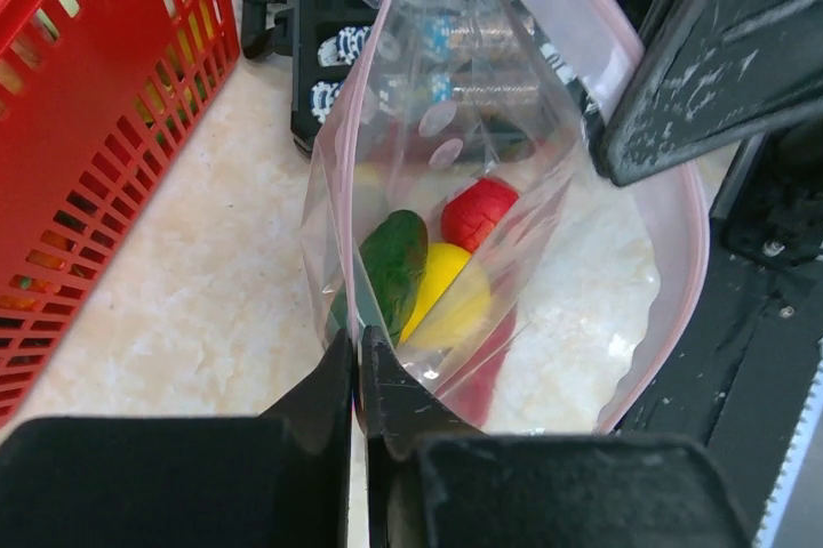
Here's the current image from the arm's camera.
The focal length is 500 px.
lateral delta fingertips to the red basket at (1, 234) Left by 0.204 m
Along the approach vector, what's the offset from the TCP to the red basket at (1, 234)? 0.113 m
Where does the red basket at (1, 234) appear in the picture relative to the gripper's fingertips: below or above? Above
